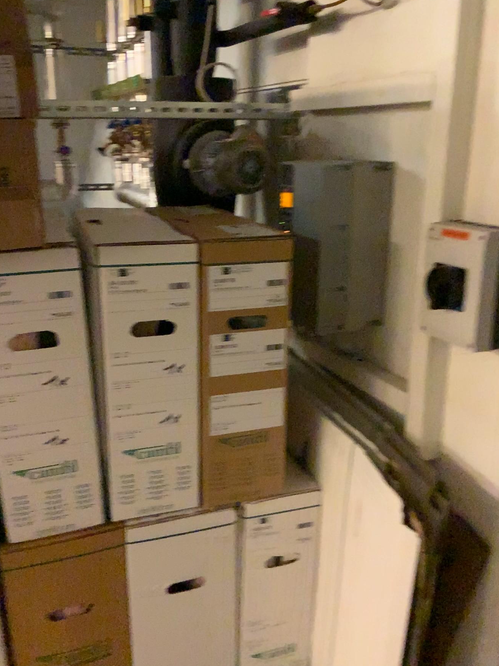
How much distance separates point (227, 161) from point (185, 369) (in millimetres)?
705

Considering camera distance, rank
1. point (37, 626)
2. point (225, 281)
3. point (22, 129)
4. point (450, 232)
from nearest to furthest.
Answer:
1. point (22, 129)
2. point (450, 232)
3. point (225, 281)
4. point (37, 626)

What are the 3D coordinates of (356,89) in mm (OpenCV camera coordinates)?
(263, -600, 1481)

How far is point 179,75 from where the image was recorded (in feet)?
6.36

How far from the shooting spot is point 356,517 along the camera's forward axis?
4.21 feet

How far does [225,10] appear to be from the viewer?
7.08 ft

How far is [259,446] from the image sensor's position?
1.41m

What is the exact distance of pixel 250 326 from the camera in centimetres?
132

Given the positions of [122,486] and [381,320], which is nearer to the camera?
[122,486]

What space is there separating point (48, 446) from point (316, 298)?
73cm

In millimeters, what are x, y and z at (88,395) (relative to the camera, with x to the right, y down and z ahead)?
(-327, 126, 1236)

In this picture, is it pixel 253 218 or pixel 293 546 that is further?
pixel 253 218

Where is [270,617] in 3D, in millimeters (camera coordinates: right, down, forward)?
(54, 724, 1565)

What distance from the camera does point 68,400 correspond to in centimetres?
123

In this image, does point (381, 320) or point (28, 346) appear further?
point (381, 320)

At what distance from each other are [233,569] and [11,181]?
3.36 feet

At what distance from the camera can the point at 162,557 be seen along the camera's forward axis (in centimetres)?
141

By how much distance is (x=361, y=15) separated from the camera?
1.55 metres

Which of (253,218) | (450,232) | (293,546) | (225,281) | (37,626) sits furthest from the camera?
(253,218)

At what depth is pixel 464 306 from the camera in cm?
123

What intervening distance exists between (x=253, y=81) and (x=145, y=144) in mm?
1001

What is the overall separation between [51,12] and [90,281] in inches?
122

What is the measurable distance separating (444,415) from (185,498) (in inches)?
25.0
